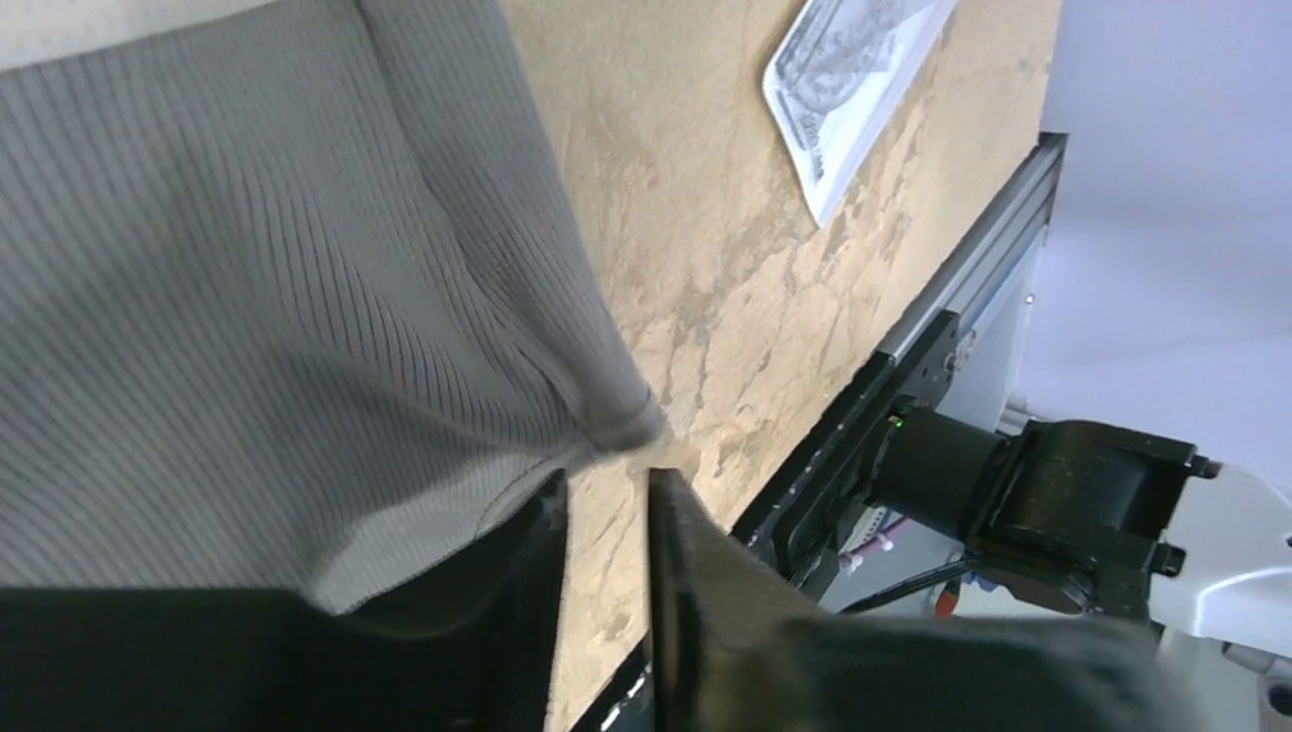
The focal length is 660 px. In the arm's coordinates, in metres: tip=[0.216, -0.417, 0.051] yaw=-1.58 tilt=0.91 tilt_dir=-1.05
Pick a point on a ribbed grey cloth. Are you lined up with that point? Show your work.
Ribbed grey cloth: at (316, 362)
Spot straight below the gripper: (527, 432)
Gap right in the image ≈ -0.046 m
Gap up in the image ≈ 0.034 m
Image right, in the arm's axes = (cos(yaw), sin(yaw)) = (cos(-1.58), sin(-1.58)) = (-0.009, -1.000)
Image up, in the arm's axes = (-sin(yaw), cos(yaw)) = (1.000, -0.009)
Move = gap right · image right + gap up · image up = -0.046 · (-0.009, -1.000) + 0.034 · (1.000, -0.009) = (0.034, 0.046) m
New position = tip + move = (0.216, -0.417) + (0.034, 0.046) = (0.250, -0.371) m
Distance to move = √(0.034² + 0.046²) = 0.057 m
Lined up (within 0.02 m)? 0.057 ≥ 0.02, so no
